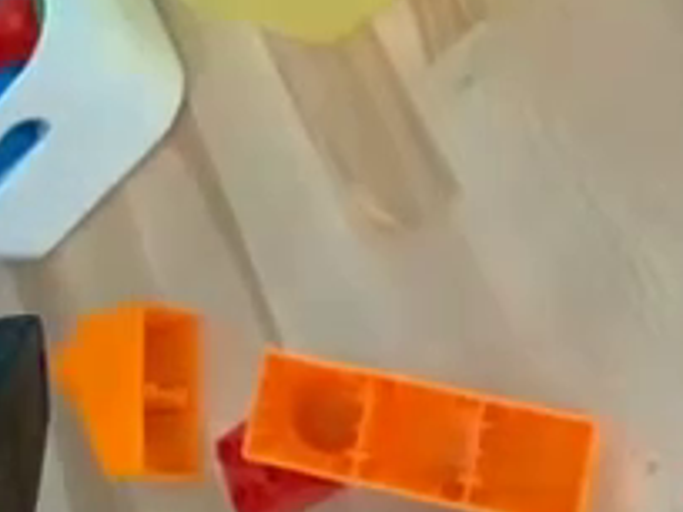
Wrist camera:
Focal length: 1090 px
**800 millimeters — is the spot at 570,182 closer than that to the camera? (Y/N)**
Y.

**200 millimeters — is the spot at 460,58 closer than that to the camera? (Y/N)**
N.

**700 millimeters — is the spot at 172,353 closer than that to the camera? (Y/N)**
Y.

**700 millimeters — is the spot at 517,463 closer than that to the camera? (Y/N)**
Y.

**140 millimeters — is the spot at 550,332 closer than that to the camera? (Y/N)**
N.

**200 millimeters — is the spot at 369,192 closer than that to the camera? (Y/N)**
N.

